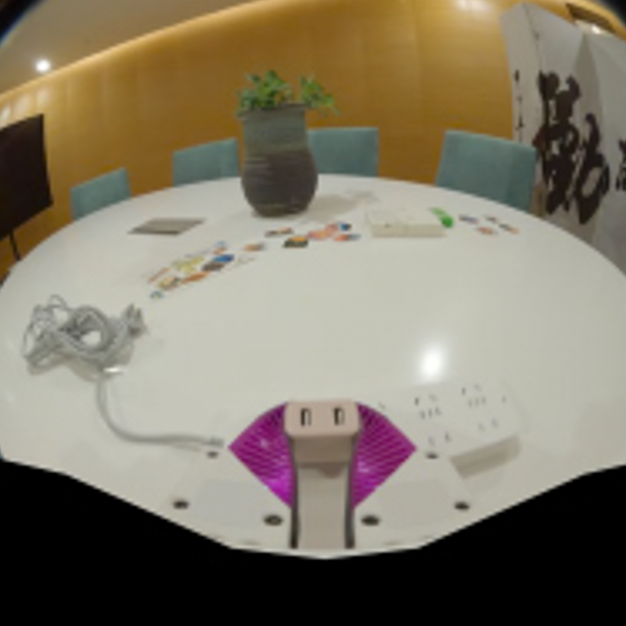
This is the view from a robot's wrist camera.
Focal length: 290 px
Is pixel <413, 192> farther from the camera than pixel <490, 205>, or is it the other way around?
pixel <413, 192>

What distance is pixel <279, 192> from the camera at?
~64.9 centimeters

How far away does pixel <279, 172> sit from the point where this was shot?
~62.1 centimeters

